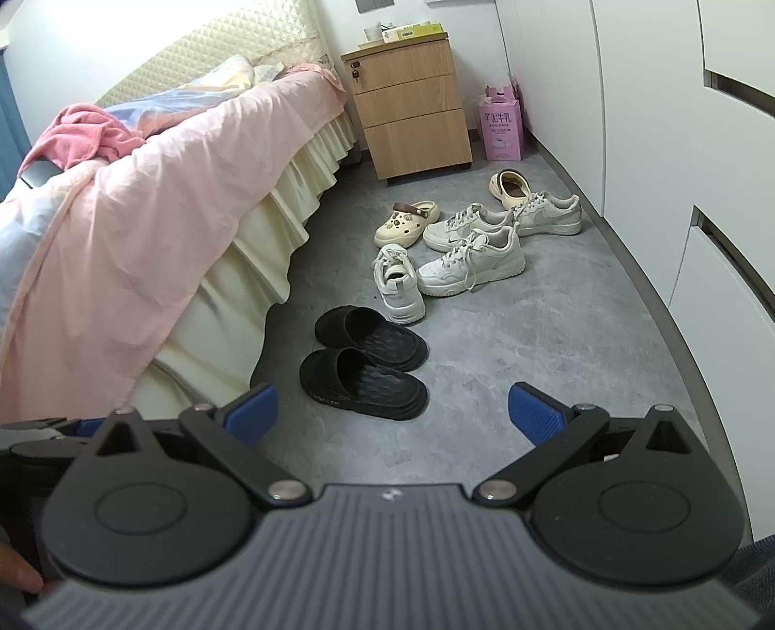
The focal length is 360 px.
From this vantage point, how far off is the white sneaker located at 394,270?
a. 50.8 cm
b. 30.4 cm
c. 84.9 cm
c. 84.9 cm
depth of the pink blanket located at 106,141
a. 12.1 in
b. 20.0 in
b. 20.0 in
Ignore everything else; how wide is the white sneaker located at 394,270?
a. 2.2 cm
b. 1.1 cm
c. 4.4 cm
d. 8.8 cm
d. 8.8 cm
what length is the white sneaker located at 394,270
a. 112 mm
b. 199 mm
b. 199 mm
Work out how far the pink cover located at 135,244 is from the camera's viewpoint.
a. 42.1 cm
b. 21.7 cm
a. 42.1 cm
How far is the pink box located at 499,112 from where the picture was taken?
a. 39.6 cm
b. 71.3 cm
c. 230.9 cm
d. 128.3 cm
d. 128.3 cm
